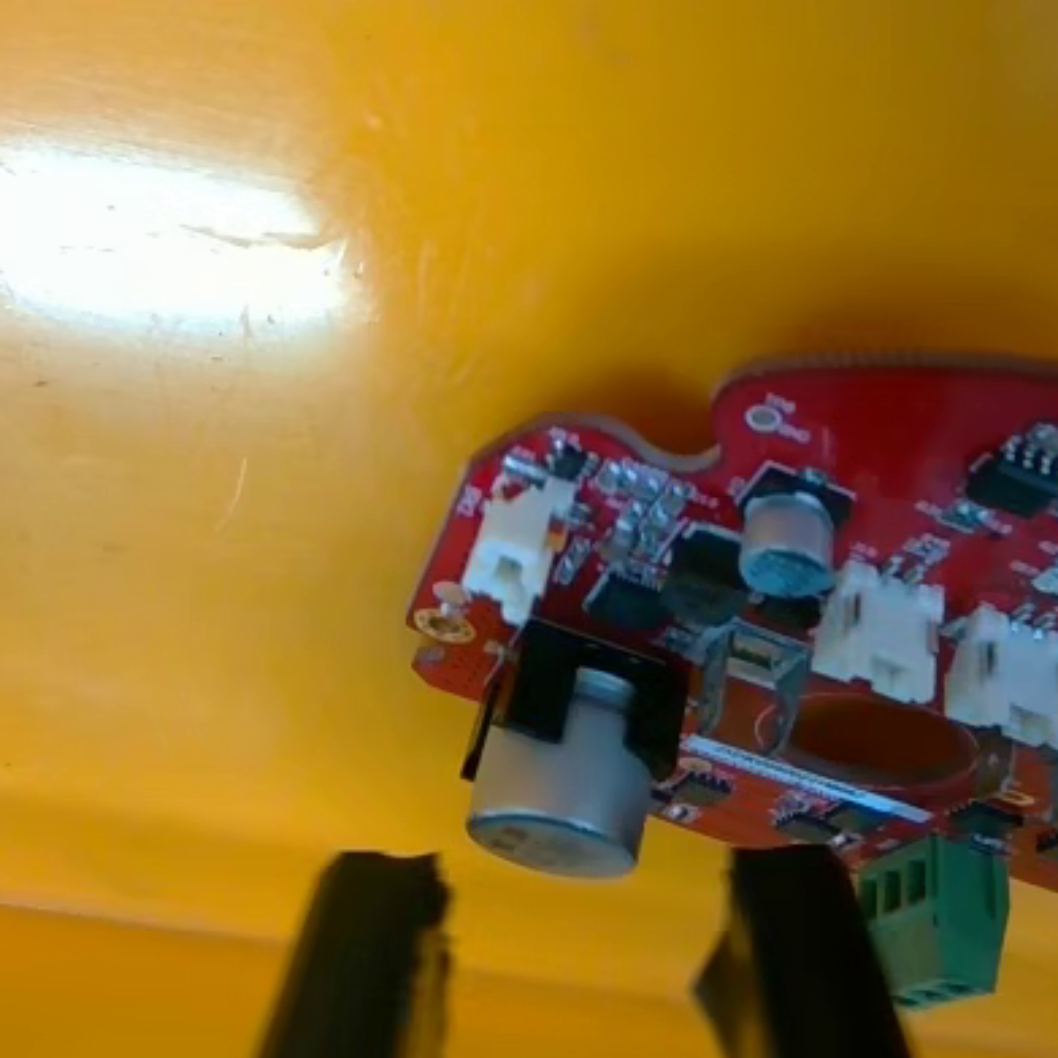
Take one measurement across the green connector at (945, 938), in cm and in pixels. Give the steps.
True size ≈ 1.6 cm
Edges: (922, 839), (959, 997)
Size in pixels = √((959 − 922)² + (997 − 839)²) = 162 px
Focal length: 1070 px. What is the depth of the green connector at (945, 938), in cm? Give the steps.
Distance from the camera = focal length × true size / size in pixels = 1070 × 1.6 / 162 = 10.6 cm
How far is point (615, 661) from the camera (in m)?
0.099
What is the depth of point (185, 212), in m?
0.078
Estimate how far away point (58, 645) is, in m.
0.118
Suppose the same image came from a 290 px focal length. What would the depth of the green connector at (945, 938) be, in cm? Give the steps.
Distance from the camera = focal length × true size / size in pixels = 290 × 1.6 / 162 = 2.9 cm
